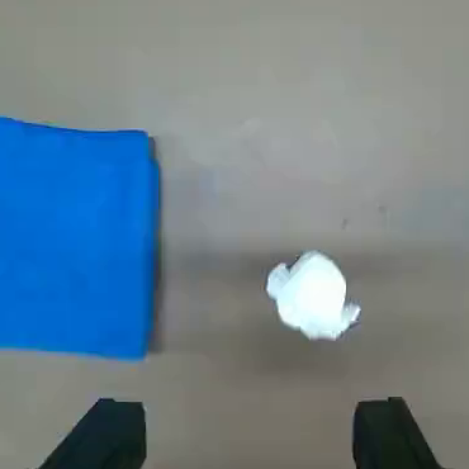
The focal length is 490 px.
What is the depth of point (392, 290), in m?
0.425
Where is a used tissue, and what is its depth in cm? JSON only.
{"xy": [307, 290], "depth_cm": 41.7}
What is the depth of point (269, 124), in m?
0.407
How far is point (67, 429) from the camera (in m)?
0.433
